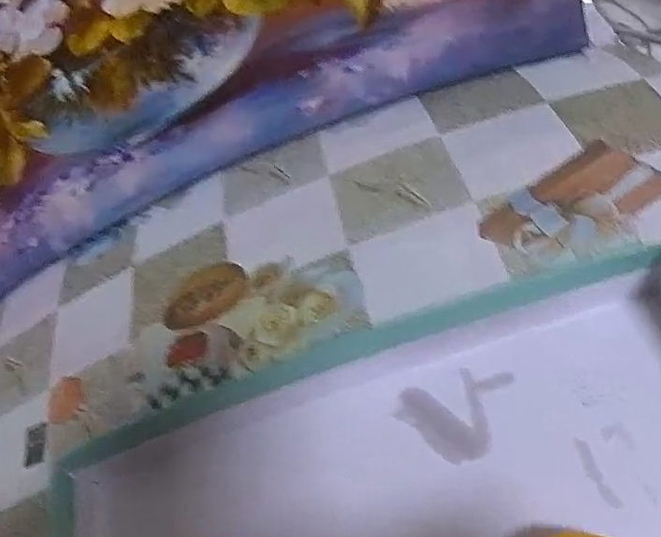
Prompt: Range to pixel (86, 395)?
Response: roughly 303mm

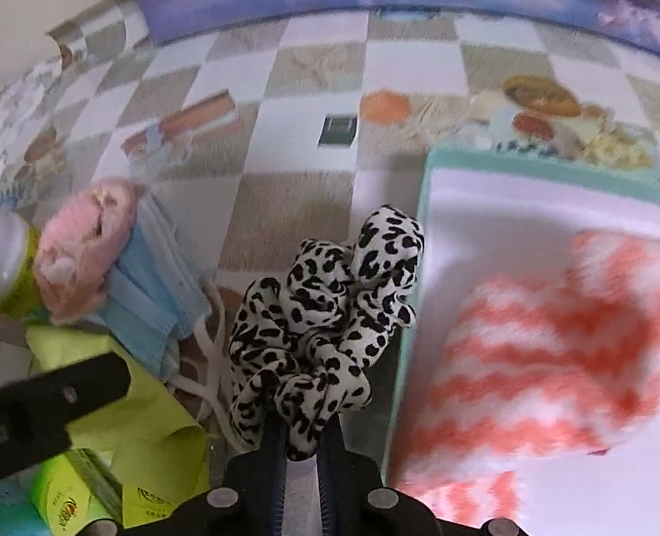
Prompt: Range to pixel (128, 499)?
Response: roughly 138mm

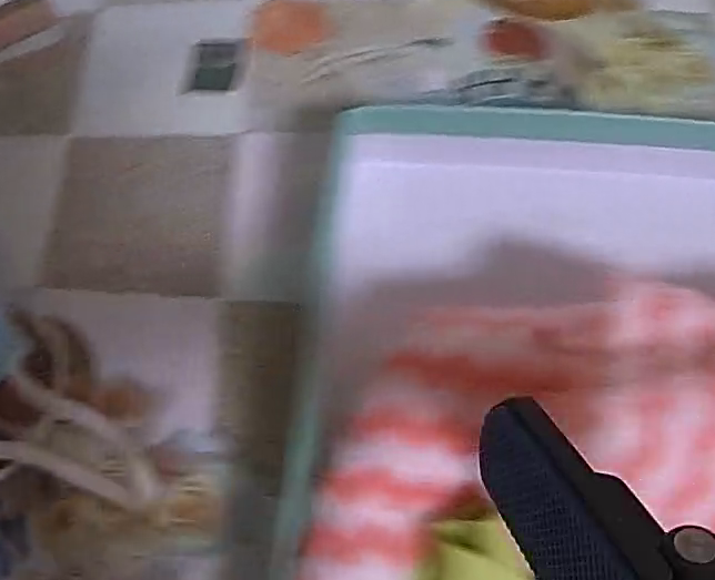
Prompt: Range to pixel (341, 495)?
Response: roughly 169mm

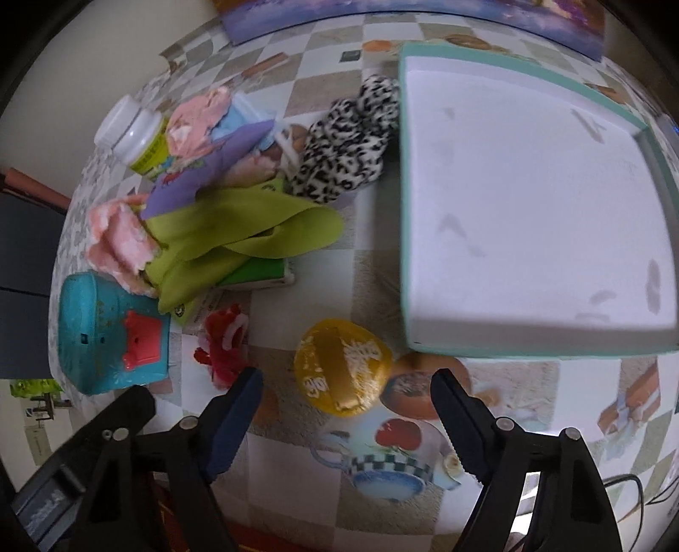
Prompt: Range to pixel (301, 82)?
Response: roughly 183mm

